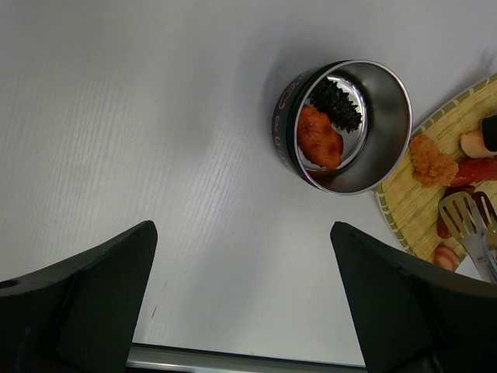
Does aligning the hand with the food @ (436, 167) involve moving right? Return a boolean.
true
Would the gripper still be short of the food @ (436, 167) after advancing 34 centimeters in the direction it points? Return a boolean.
false
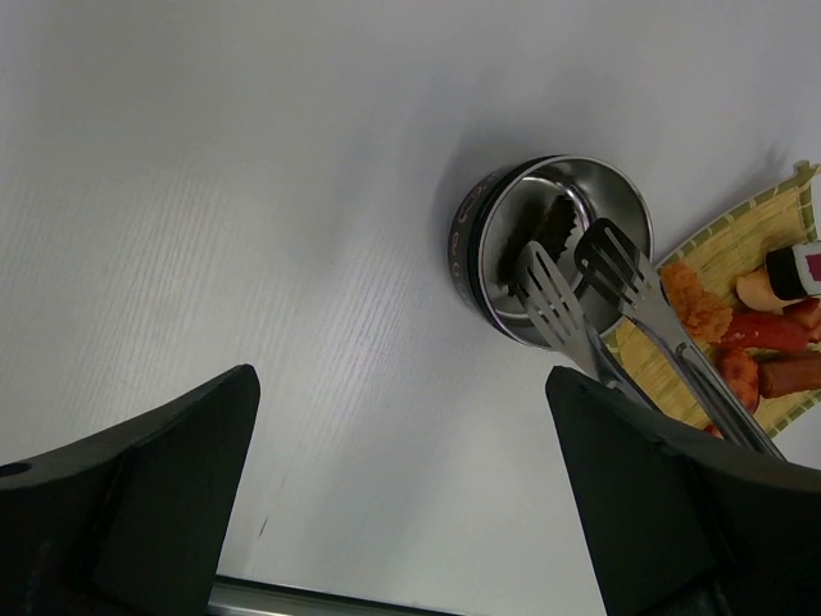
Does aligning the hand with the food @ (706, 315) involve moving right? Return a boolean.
true
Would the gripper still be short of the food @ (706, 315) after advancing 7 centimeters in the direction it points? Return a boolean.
true
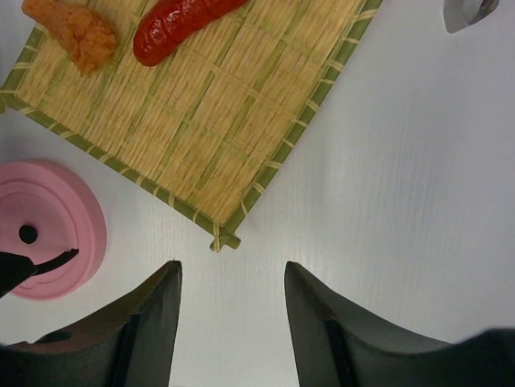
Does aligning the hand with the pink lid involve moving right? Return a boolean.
false
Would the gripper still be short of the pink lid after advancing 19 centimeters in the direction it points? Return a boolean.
false
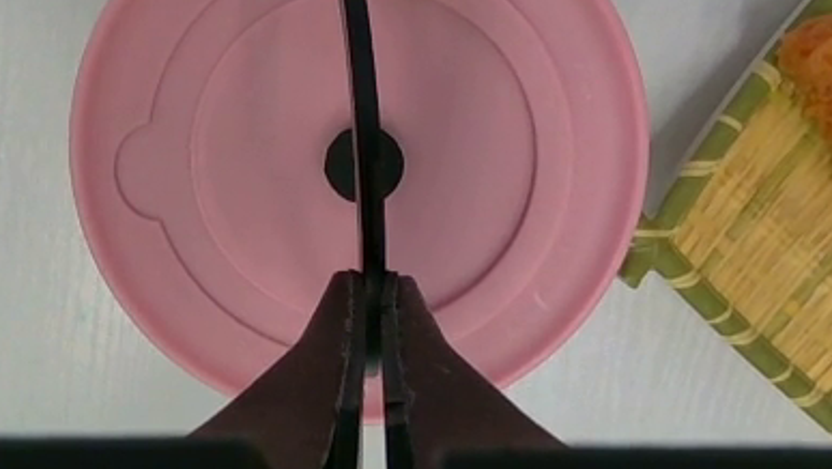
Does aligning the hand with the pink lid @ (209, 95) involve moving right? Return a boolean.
false
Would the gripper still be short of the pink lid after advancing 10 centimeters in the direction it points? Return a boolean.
false
